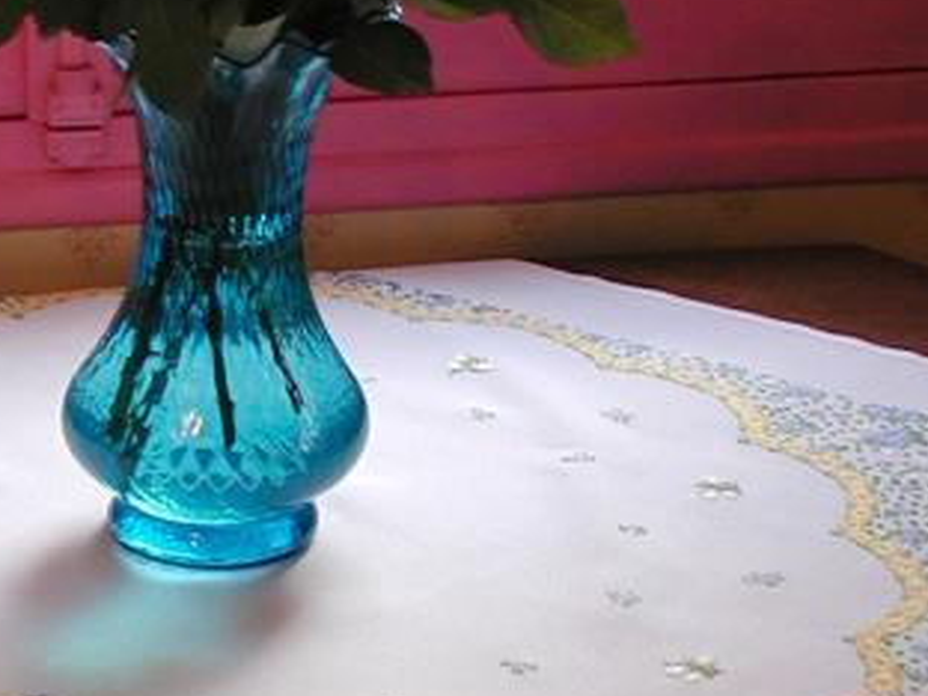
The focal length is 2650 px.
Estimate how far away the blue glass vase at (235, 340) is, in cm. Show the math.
Edge pixels: (221, 57), (278, 563)
True span ~ 26.6 cm
Span in pixels = sqrt((278 - 221)**2 + (563 - 57)**2) = 509 px
Distance = focal length * true span / span in pixels = 2650 * 26.6 / 509 = 138.5 cm
